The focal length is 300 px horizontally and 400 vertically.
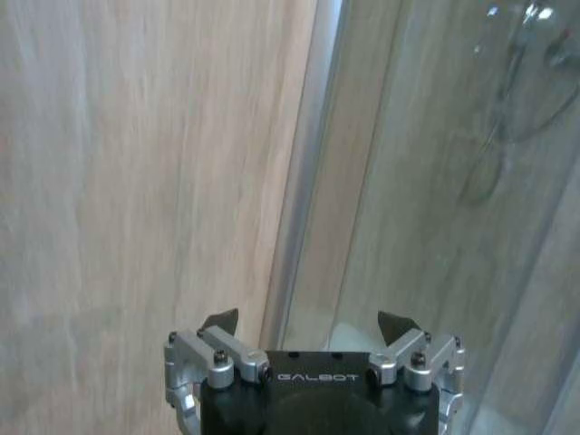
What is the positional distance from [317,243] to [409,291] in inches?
6.78

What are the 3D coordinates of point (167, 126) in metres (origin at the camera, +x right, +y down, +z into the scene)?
(-0.127, -0.072, 0.294)

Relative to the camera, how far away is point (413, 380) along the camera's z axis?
0.118 meters

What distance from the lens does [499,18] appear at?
417mm

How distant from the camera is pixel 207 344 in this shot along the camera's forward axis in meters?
0.141

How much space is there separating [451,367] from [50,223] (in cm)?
28.1

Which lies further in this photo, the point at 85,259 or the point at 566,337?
the point at 566,337

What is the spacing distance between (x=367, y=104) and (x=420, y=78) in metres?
0.085

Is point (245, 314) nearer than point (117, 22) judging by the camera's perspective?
No

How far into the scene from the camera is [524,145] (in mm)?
416

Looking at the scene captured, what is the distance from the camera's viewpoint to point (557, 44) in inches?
15.44

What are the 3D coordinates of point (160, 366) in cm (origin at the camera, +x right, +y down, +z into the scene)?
(-17.2, 13.9, 37.7)

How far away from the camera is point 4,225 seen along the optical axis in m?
0.200

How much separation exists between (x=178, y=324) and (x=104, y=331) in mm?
106

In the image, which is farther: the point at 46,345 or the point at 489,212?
the point at 489,212

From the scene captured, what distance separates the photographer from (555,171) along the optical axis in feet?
1.314

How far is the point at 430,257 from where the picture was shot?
48.3cm

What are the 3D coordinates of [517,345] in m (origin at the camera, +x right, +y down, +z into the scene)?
(0.342, 0.142, 0.448)

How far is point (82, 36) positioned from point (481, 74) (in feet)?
1.600

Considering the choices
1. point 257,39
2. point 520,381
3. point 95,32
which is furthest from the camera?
point 520,381

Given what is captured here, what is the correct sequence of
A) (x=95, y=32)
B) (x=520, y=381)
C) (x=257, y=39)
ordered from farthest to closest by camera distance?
(x=520, y=381) → (x=257, y=39) → (x=95, y=32)

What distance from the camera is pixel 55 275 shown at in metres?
0.236

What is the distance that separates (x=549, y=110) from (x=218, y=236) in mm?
475
